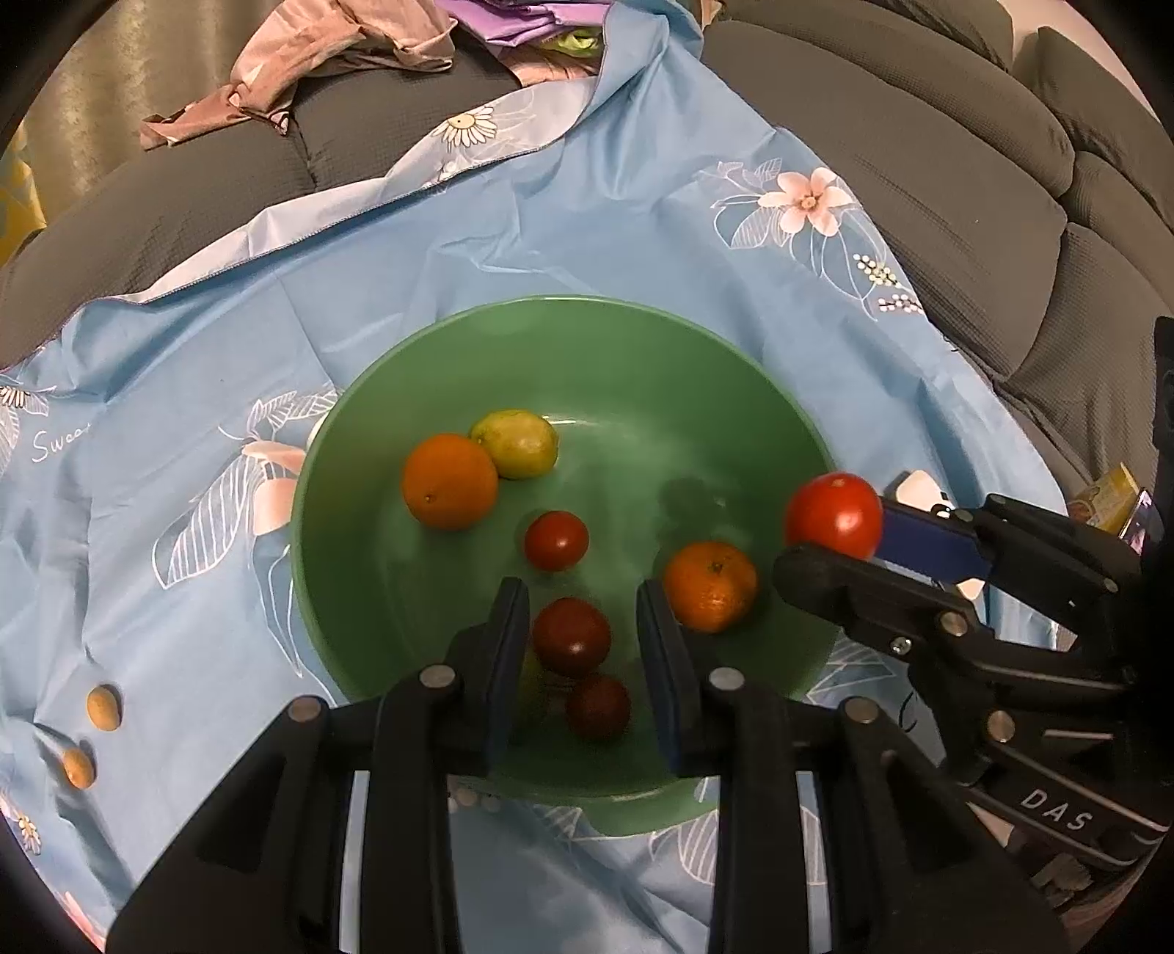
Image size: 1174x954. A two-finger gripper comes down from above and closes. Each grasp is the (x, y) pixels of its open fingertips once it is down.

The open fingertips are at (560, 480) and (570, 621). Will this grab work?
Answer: No

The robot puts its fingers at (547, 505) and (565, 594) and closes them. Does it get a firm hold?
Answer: No

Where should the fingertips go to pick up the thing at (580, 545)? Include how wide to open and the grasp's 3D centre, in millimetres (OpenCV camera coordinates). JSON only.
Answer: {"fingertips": [[503, 545], [609, 547]], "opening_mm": 49, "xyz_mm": [-15, 31, 206]}

